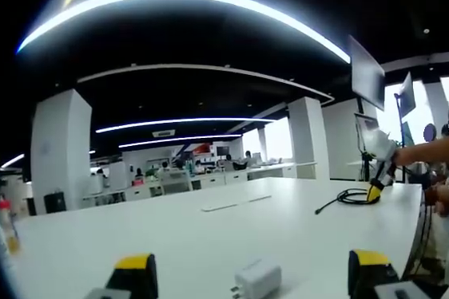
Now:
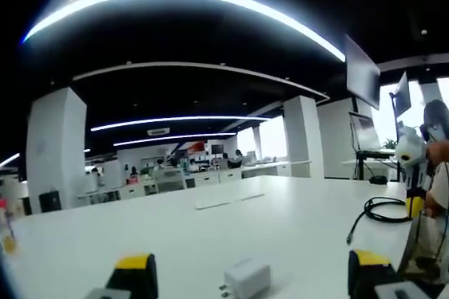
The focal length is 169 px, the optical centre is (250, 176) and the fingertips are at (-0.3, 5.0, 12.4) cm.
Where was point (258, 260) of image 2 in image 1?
[267, 261]
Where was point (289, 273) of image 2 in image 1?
[299, 274]
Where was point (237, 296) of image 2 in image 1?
[248, 297]
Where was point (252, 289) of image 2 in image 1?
[263, 290]
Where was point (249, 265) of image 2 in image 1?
[260, 267]
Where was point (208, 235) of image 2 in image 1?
[216, 237]
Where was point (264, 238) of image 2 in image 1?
[272, 240]
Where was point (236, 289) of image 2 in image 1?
[248, 290]
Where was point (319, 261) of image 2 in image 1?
[327, 262]
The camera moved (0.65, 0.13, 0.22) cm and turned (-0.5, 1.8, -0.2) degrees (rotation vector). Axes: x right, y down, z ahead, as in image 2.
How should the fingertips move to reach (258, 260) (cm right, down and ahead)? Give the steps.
Match in image 1: (267, 261)
Lens distortion: small
Corrected for the turn = (267, 261) rotated by (0.5, -1.8, 0.2) degrees = (261, 259)
Shift in x = 261 - 258 = 3 px, too small to triangulate
Depth: about 18.3 cm
Right of the camera: about 0.9 cm
Down from the camera: about 10.0 cm
From the fingertips = (right, down, depth) - fingertips = (0.9, 10.0, 18.3) - (-0.3, 5.0, 12.4) = (1.2, 5.0, 5.9) cm
If I closed now, would that point be between the fingertips? no
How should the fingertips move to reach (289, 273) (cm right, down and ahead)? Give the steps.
Match in image 1: (299, 274)
Lens distortion: too large to triangulate
Depth: about 19.9 cm
Right of the camera: about 5.4 cm
Down from the camera: about 13.3 cm
From the fingertips = (right, down, depth) - fingertips = (5.4, 13.3, 19.9) - (-0.3, 5.0, 12.4) = (5.7, 8.3, 7.5) cm
If I closed now, would that point be between the fingertips? no
